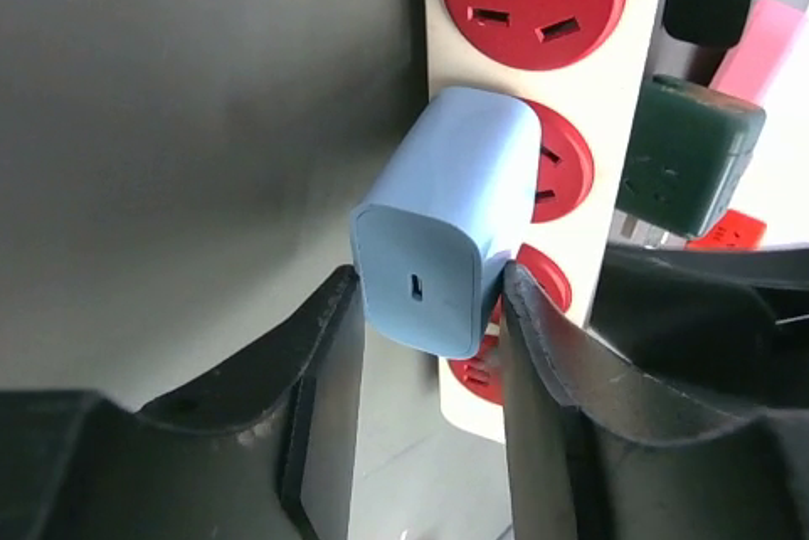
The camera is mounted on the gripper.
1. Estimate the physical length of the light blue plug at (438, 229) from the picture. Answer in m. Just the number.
0.058
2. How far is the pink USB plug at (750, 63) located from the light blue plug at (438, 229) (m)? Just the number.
0.306
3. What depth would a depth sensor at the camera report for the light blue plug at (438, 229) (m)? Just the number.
0.121
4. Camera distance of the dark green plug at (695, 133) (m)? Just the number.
0.278
